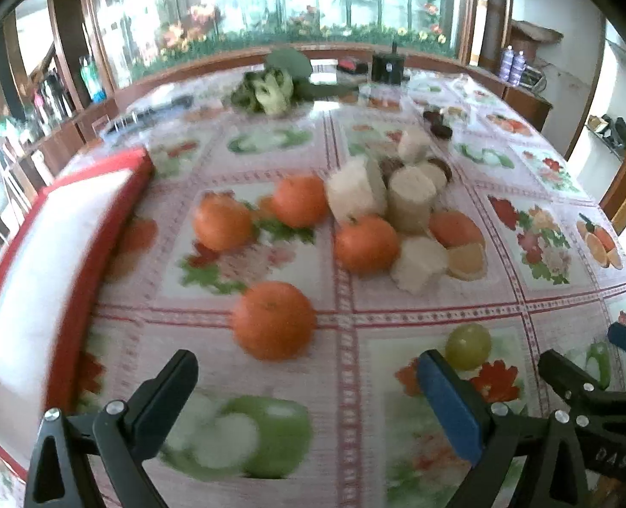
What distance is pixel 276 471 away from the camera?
0.274 ft

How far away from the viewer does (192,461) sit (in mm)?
83

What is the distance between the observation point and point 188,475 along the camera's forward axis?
0.078 metres

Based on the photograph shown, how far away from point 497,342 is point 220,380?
0.495ft

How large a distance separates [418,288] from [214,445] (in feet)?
0.423

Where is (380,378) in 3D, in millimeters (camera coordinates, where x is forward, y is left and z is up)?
(110, -32, -58)

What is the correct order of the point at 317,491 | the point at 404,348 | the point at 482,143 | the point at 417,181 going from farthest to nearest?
the point at 482,143 → the point at 417,181 → the point at 404,348 → the point at 317,491

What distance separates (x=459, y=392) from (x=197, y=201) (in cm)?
20.5

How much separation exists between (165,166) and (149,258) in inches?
5.02

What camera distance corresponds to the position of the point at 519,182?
21.0cm

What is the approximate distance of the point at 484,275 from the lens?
144 millimetres

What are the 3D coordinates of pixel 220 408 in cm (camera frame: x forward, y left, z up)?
(10.1, 4.3, -7.1)

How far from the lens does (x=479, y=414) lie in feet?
0.189

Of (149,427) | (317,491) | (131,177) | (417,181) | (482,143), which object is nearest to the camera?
(149,427)

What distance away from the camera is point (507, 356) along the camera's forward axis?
4.34 inches

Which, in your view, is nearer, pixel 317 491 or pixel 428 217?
pixel 317 491

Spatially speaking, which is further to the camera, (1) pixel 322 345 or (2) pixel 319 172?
(2) pixel 319 172

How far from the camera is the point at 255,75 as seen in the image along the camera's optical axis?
0.294 meters

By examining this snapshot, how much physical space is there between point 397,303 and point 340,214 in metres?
0.058

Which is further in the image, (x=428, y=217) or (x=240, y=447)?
(x=428, y=217)

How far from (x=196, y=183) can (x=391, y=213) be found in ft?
0.530

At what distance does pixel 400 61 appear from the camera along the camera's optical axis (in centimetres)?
35.3

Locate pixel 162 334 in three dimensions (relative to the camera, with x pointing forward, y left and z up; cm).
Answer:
(12.4, 8.4, -4.4)
